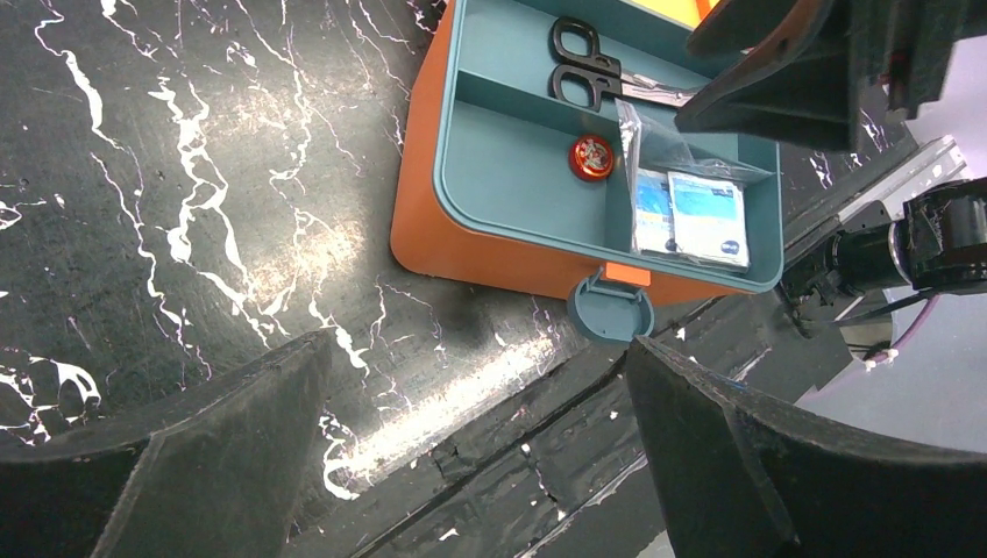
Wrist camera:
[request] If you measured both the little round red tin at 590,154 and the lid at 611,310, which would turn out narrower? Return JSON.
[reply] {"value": "little round red tin"}
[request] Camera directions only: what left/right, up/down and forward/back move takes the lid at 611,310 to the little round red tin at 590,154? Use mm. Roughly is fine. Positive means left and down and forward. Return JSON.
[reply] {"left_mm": 8, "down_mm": -86, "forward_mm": 12}
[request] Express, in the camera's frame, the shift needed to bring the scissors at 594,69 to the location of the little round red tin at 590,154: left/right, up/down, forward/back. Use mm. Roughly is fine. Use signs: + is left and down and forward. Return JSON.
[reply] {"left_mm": 6, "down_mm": 55, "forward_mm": -17}
